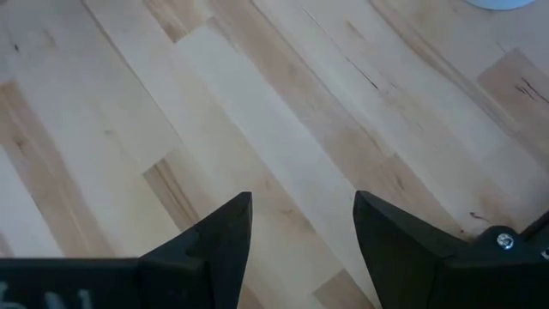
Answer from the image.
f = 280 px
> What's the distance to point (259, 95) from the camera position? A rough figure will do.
24cm
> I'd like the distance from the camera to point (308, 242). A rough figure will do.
21cm
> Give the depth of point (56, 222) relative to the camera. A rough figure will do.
23cm
